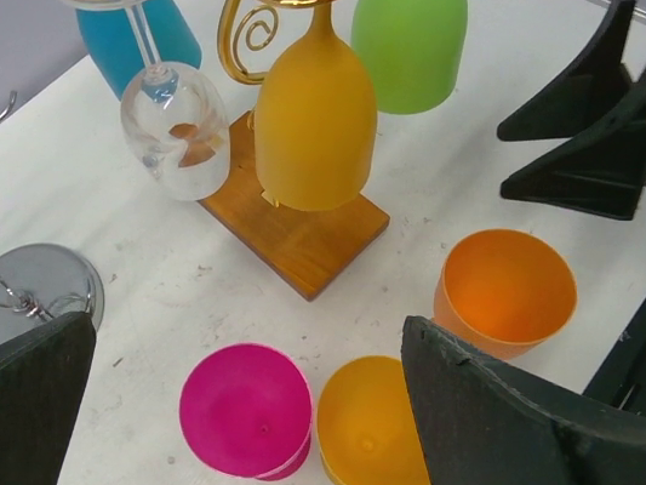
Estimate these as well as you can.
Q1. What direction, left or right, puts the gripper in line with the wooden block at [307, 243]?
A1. Right

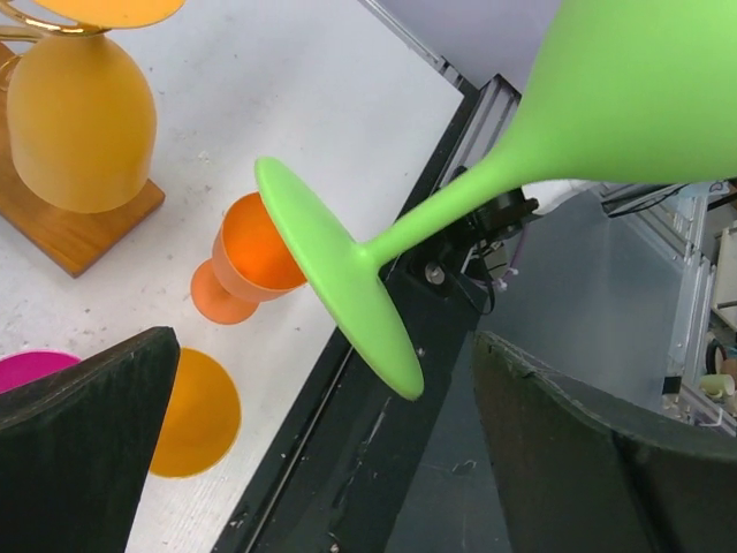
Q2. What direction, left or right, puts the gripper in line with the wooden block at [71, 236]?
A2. Left

